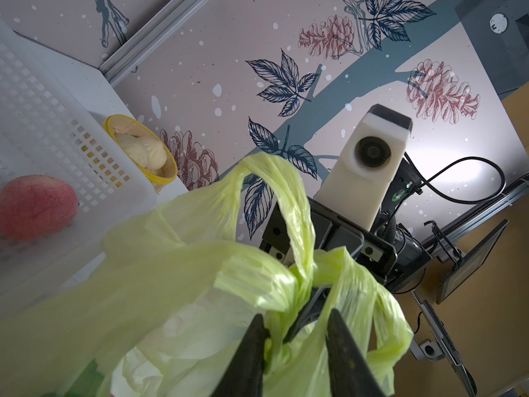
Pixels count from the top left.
Q: Based on the wrist camera image, which vertical direction must the end effector shift to point directly at the white basket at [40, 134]?
=> Up
